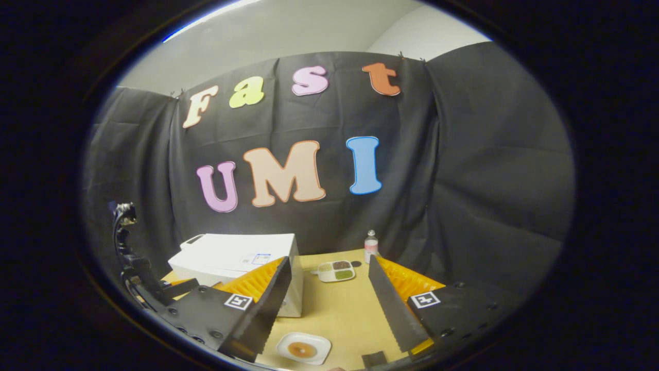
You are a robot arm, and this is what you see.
point <386, 170> depth estimate: 76.0 centimetres
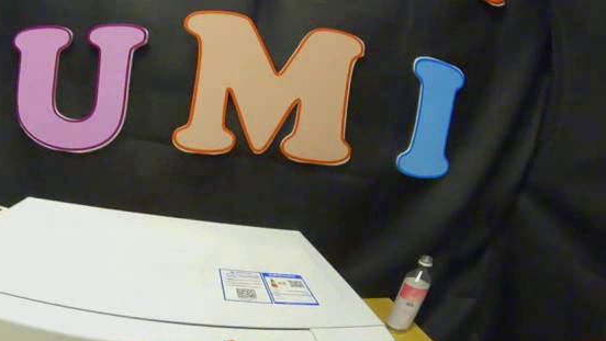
point <167, 302> depth estimate: 22.8 centimetres
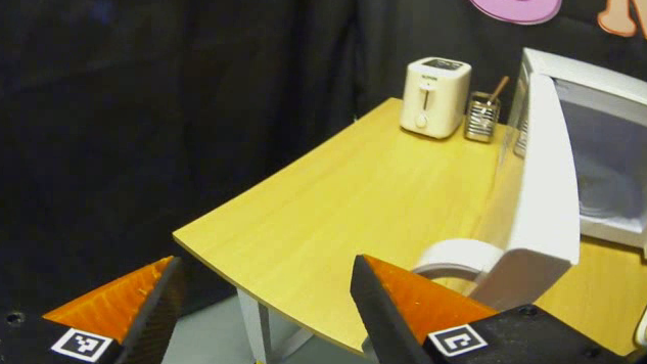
point <83, 73> depth estimate: 36.4 centimetres
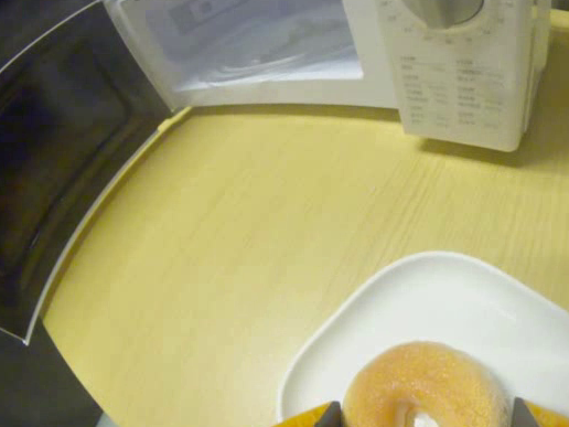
point <278, 238> depth estimate: 23.5 centimetres
